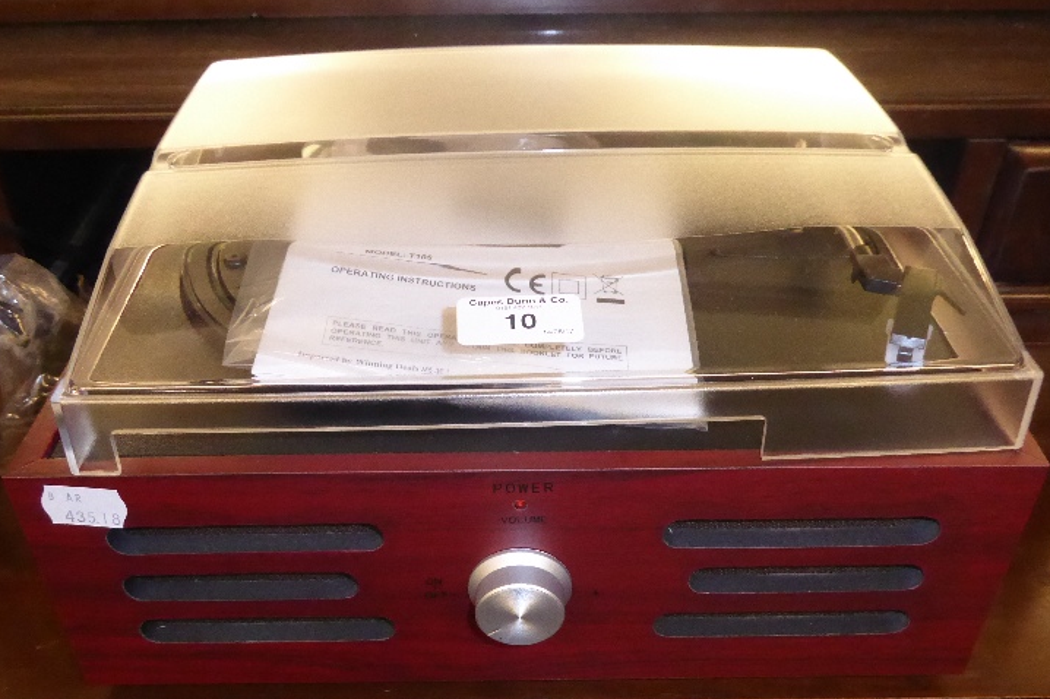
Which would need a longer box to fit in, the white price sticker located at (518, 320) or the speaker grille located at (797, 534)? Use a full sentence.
Comparing the white price sticker located at (518, 320) and the speaker grille located at (797, 534), the one that measures more along its longest axis is the speaker grille.
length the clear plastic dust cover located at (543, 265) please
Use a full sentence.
The span of the clear plastic dust cover located at (543, 265) along its longest direction is 30.7 centimetres.
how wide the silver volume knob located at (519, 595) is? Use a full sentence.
In reality, the silver volume knob located at (519, 595) is 3.2 centimetres wide.
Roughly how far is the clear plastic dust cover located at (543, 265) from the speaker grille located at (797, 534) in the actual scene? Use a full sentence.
The segment joining the clear plastic dust cover located at (543, 265) and the speaker grille located at (797, 534) has a length of 13.0 centimetres.
